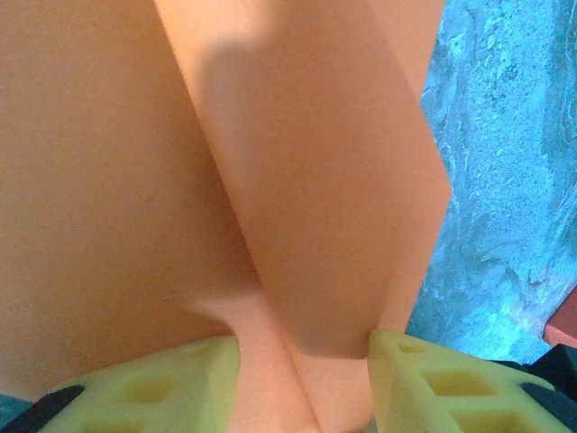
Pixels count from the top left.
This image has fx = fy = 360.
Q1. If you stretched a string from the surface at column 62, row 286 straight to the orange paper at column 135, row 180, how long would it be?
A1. I get 23 millimetres.

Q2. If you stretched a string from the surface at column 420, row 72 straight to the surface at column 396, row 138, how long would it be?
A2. I get 22 millimetres.

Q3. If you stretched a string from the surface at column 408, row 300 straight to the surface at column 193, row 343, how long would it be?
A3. I get 63 millimetres.

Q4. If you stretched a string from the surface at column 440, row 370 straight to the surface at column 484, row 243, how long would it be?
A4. I get 112 millimetres.

